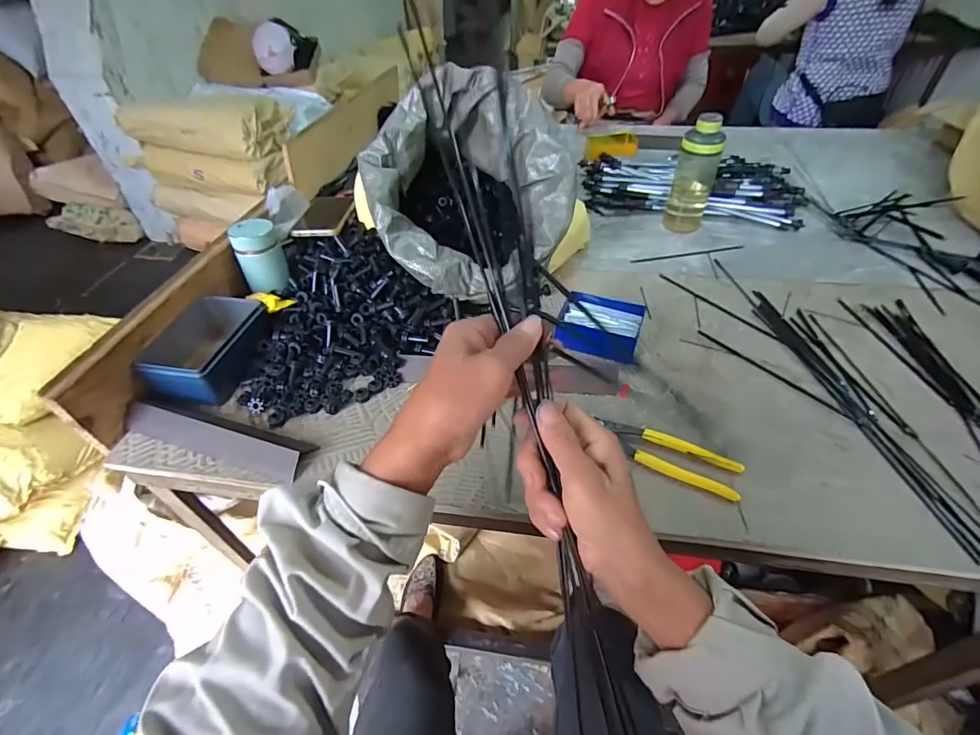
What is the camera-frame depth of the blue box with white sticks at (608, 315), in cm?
61.2
